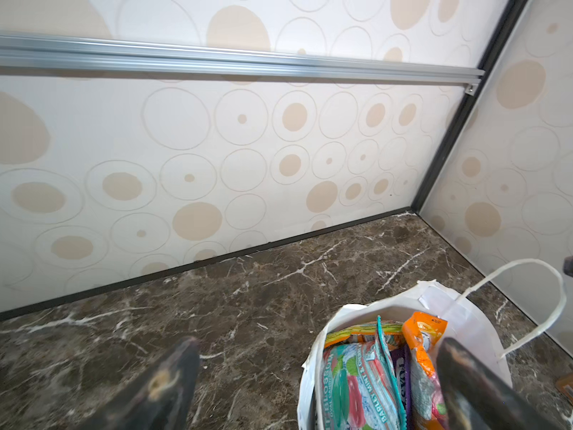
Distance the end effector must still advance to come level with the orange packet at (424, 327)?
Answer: About 13.8 cm, forward only.
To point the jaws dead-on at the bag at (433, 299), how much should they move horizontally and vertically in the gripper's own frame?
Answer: In gripper coordinates, pointing the fingers straight at the bag at (433, 299) calls for a shift of 15.5 cm to the right and 14.3 cm down.
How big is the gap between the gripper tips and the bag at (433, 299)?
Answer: Estimated at 27.0 cm.
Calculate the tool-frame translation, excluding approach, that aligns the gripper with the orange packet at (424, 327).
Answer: It's 13.2 cm to the right and 15.4 cm down in the gripper's frame.
